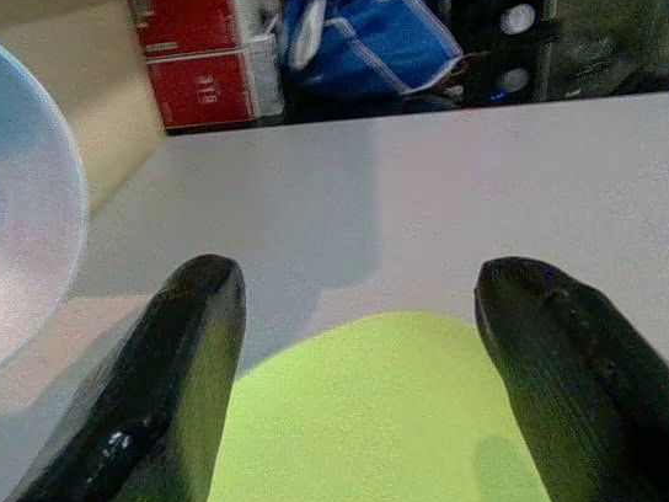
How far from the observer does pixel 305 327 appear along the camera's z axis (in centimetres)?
32.3

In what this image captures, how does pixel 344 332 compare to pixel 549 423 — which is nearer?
pixel 549 423

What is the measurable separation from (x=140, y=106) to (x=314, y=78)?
0.852 ft

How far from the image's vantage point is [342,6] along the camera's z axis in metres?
0.743

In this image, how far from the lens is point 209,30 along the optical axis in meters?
0.685

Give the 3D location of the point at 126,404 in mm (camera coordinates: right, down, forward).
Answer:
(-25, 18, 60)

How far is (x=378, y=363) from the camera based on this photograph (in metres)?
0.271

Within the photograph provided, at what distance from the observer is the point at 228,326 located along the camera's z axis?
3.53 inches

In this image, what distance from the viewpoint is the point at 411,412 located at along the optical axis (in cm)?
24.1

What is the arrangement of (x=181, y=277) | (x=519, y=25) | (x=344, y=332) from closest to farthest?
1. (x=181, y=277)
2. (x=344, y=332)
3. (x=519, y=25)

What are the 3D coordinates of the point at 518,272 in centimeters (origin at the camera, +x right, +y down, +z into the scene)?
(3.3, 0.4, 9.0)

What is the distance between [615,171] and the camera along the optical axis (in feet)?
1.474

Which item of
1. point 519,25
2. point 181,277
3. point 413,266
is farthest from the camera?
point 519,25

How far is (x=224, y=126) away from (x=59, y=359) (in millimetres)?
500

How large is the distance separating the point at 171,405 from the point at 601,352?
5.5 centimetres

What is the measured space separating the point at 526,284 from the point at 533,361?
0.041 ft

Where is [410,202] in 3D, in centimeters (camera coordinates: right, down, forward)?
(6.7, -4.4, 45.0)

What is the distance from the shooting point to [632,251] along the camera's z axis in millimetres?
347

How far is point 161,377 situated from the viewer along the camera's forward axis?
2.47 inches

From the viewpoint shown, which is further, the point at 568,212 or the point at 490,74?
the point at 490,74

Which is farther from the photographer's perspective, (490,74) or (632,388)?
(490,74)

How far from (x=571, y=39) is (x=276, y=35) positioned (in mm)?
512

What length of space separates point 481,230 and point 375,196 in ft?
0.369
